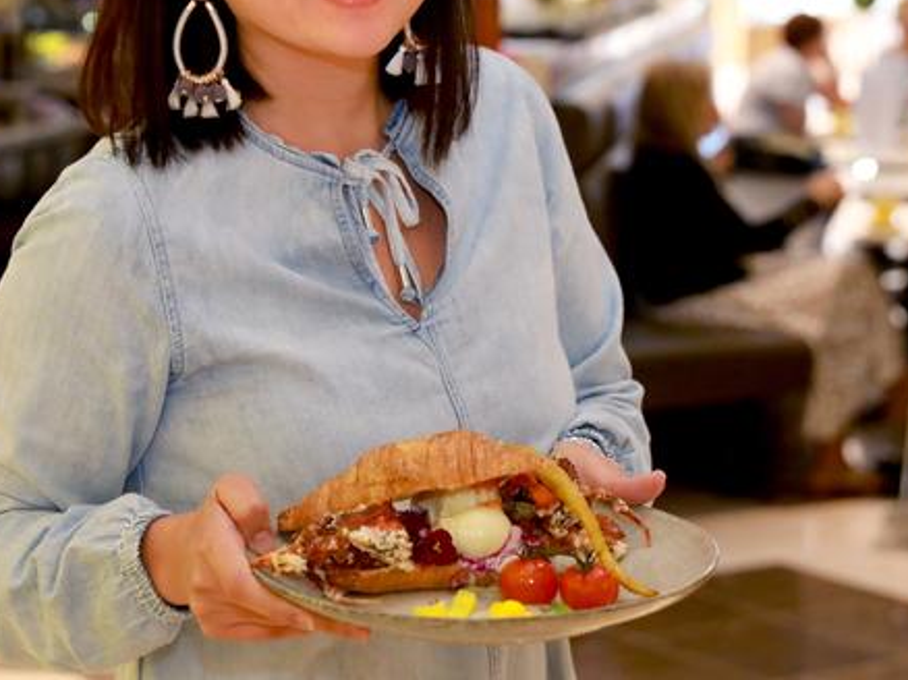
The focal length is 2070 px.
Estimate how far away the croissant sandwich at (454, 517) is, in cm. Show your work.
Opposite edges: (254, 562), (628, 572)
True size: about 24.3 cm
Size in pixels = sqrt((628 - 254)^2 + (572 - 562)^2) = 374 px
Depth = focal length * true size / size in pixels = 2070 * 24.3 / 374 = 134.5 cm
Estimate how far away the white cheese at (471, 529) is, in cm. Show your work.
Opposite edges: (439, 527), (512, 527)
True size: about 4.7 cm
Size in pixels = 512 - 439 = 73 px
Depth = focal length * true size / size in pixels = 2070 * 4.7 / 73 = 133.3 cm
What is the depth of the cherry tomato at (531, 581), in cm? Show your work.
Opposite edges: (497, 582), (559, 582)
True size: about 3.9 cm
Size in pixels = 559 - 497 = 62 px
Depth = focal length * true size / size in pixels = 2070 * 3.9 / 62 = 130.2 cm
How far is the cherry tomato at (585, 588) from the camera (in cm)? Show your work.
Opposite edges: (558, 588), (620, 588)
True size: about 3.8 cm
Size in pixels = 620 - 558 = 62 px
Depth = focal length * true size / size in pixels = 2070 * 3.8 / 62 = 126.9 cm
